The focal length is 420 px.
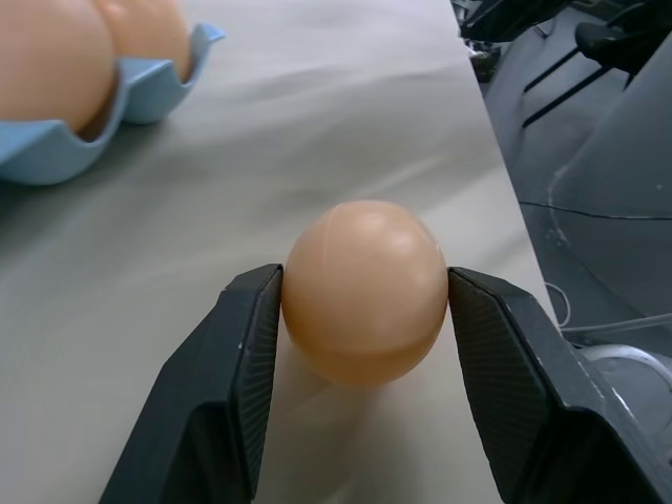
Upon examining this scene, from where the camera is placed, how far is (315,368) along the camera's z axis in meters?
0.096

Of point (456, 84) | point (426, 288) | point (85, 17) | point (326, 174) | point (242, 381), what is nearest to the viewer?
point (242, 381)

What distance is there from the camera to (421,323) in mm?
91

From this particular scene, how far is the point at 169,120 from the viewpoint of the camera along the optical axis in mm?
168

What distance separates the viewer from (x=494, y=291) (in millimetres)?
81

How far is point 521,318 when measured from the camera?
0.070 metres

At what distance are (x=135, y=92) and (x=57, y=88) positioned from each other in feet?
0.097

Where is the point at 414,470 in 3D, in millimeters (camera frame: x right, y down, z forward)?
(19, 51, 96)

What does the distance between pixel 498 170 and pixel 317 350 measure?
0.141 m

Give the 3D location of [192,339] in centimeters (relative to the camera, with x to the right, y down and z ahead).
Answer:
(-2.3, 1.4, 6.8)

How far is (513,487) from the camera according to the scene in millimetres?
66

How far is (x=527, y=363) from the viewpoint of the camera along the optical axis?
0.063 m

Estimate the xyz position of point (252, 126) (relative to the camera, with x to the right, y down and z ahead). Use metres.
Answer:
(-0.034, -0.054, 0.175)

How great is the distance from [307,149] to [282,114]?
1.00 inches

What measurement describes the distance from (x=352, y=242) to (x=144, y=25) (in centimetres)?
11.0

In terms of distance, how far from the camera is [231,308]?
77 mm

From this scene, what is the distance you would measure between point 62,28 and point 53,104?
0.078 ft

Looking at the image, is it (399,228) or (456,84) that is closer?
(399,228)

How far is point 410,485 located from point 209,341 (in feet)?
0.197

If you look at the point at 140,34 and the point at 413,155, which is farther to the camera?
the point at 413,155

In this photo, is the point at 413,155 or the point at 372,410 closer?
the point at 372,410

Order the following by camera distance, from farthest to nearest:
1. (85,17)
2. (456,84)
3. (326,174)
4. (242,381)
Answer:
(456,84), (326,174), (85,17), (242,381)

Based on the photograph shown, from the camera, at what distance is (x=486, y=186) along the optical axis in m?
0.181
